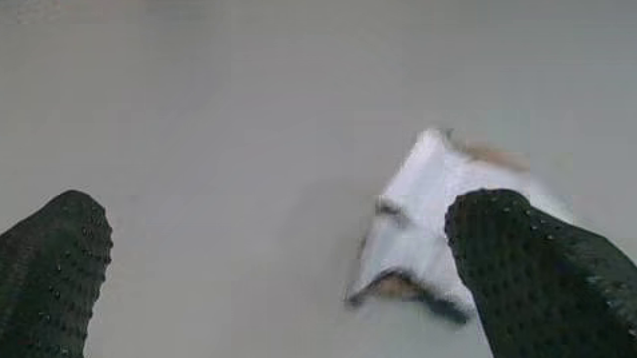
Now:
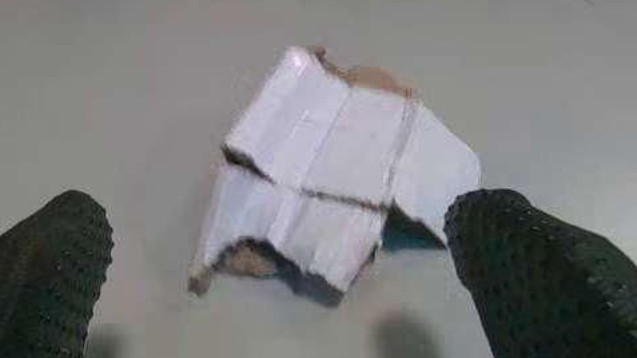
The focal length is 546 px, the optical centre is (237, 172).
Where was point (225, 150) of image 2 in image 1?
[377, 203]
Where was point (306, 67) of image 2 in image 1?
[438, 142]
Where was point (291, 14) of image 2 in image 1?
[406, 93]
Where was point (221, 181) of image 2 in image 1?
[375, 224]
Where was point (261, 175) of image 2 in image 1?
[408, 221]
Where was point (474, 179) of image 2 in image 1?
hidden
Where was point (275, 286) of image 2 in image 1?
[417, 307]
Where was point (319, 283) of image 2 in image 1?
[450, 308]
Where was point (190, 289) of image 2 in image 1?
[348, 305]
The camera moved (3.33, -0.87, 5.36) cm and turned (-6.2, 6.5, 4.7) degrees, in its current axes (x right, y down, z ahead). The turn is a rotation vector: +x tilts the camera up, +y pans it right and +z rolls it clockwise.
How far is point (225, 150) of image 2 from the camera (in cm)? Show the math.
In image 1: (377, 203)
Lens distortion: small
Corrected for the turn = (377, 203) rotated by (6.2, -6.5, -4.7) degrees = (312, 135)
Parallax in x = 312 - 225 = 87 px
Pixels from centre = 312 - 237 = 75 px
Depth = (focal length · move right - pixels from centre · move ahead) / parallax = (546 · 3.33 - 75 · 5.36) / 87 = (1818.18 - 402) / 87 = 1416.18 / 87 = 16.3 cm
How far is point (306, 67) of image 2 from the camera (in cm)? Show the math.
In image 1: (438, 142)
Lens distortion: small
Corrected for the turn = (438, 142) rotated by (6.2, -6.5, -4.7) degrees = (367, 71)
Parallax in x = 367 - 306 = 61 px
Pixels from centre = 367 - 237 = 130 px
Depth = (focal length · move right - pixels from centre · move ahead) / parallax = (546 · 3.33 - 130 · 5.36) / 61 = (1818.18 - 696.8) / 61 = 1121.38 / 61 = 18.4 cm
